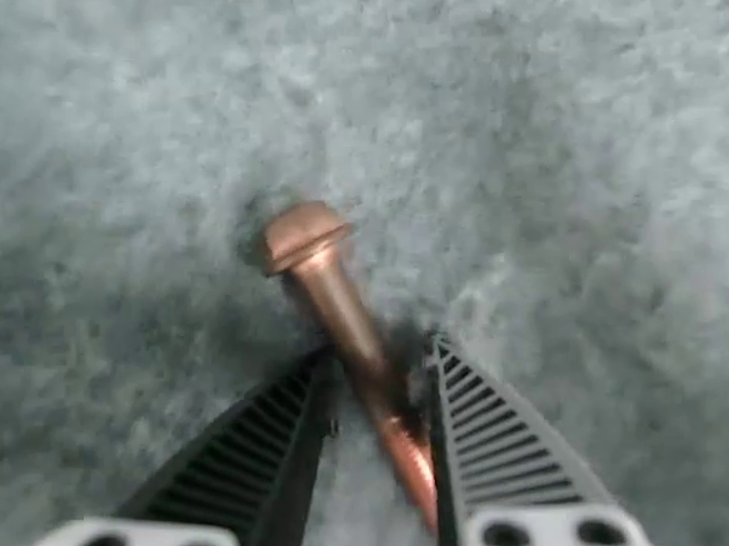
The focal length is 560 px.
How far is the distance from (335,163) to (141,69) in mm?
45

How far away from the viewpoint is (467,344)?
0.401ft

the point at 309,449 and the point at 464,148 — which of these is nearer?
the point at 309,449

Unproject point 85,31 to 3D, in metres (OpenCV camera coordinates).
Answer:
(-0.059, -0.051, 0.120)

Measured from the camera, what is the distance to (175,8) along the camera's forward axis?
0.403 feet

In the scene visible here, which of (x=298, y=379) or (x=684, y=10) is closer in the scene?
(x=298, y=379)

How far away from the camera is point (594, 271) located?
0.128 meters

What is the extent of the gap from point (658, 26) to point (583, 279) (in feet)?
0.216

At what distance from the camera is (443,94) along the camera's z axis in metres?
0.128

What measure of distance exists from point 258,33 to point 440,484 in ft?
0.327

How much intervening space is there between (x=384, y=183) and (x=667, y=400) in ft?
0.263

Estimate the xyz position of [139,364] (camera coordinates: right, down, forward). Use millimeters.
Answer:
(-45, 18, 113)

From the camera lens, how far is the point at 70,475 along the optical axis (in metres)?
0.109

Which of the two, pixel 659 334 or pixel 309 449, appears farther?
pixel 659 334

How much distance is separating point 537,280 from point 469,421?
4.3 centimetres

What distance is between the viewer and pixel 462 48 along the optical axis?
0.130 m

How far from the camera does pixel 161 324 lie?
0.114 metres

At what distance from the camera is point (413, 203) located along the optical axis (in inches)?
4.90

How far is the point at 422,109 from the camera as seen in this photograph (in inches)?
5.02

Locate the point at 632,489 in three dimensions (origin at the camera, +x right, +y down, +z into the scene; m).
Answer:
(0.059, 0.047, 0.124)

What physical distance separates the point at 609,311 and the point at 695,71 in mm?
64
